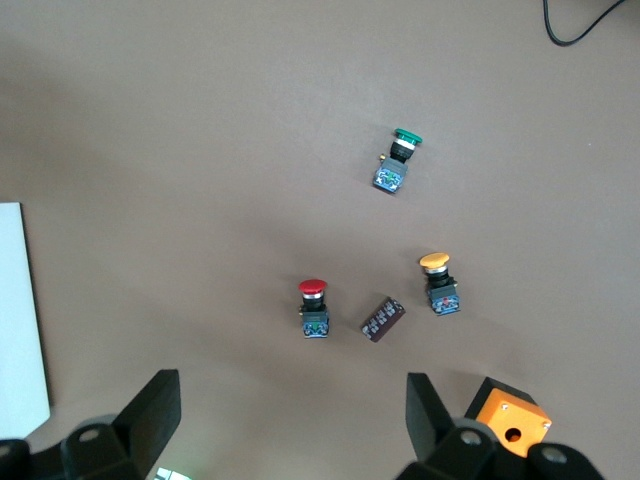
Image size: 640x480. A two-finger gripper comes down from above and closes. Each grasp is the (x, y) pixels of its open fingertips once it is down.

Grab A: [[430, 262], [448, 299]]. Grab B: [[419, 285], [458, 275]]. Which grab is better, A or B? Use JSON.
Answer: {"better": "B", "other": "too_narrow"}

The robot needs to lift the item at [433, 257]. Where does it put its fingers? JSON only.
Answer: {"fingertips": [[417, 286], [460, 276]]}

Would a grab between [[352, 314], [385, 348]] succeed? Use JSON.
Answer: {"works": true}

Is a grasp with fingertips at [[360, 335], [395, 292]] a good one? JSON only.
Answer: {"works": true}

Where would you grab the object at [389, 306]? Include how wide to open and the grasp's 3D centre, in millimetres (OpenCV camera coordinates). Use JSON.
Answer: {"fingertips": [[370, 306], [396, 328]], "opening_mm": 49, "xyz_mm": [86, 108, 547]}

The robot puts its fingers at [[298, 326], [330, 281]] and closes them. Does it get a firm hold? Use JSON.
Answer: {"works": true}

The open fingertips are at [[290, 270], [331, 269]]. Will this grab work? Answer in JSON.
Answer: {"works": false, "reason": "misses"}

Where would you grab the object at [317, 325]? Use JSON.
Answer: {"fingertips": [[293, 307], [334, 306]]}

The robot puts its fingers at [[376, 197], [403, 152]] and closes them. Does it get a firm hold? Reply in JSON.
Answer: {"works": false, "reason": "blocked"}

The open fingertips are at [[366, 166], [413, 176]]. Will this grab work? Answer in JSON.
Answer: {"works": true}

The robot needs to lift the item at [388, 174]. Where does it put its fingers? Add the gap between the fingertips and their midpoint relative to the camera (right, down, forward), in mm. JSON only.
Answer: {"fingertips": [[370, 165], [408, 183]], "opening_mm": 56, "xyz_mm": [90, -89, 515]}

